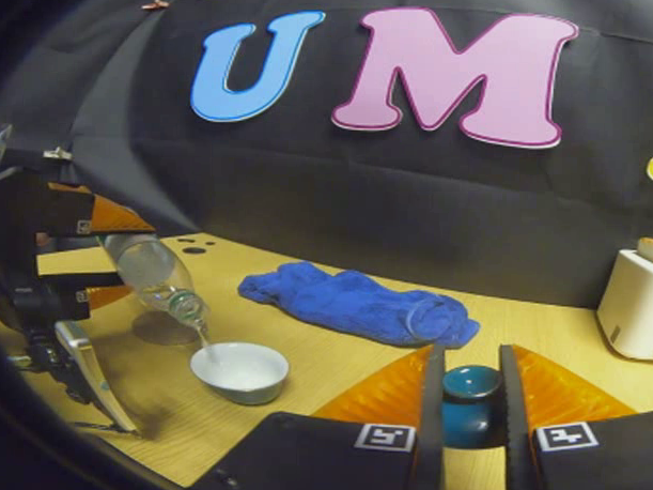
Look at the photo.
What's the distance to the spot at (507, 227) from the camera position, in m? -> Approx. 0.458 metres
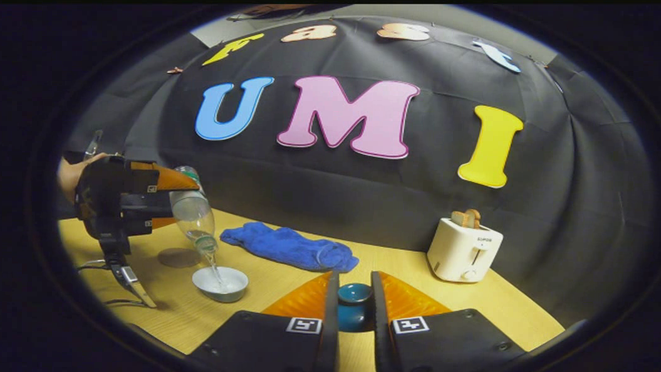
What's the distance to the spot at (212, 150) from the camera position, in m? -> Approx. 0.619 metres
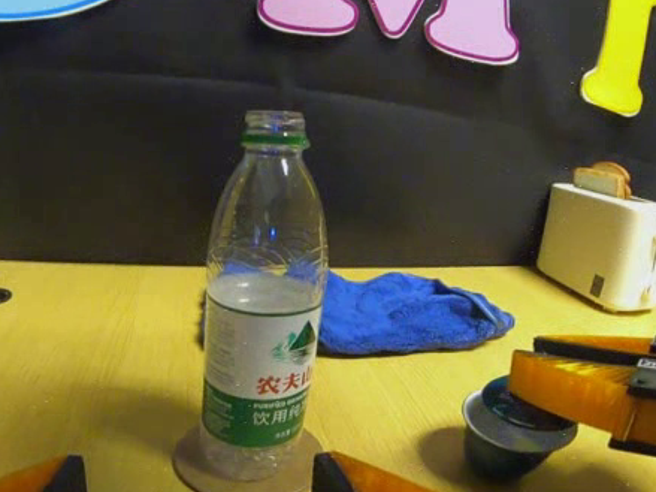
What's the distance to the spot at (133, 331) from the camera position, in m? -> Approx. 0.423 metres
